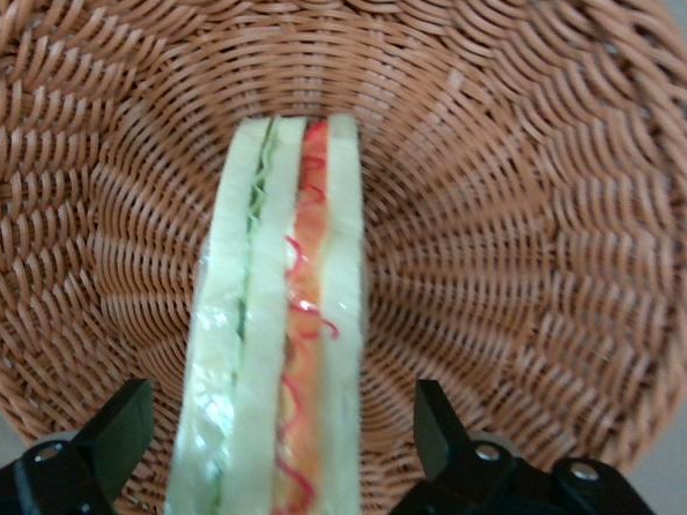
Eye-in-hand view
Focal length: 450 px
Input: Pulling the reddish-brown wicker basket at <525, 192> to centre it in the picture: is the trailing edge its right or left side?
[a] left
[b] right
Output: [b] right
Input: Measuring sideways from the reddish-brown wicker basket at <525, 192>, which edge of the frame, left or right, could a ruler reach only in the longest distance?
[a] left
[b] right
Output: [a] left
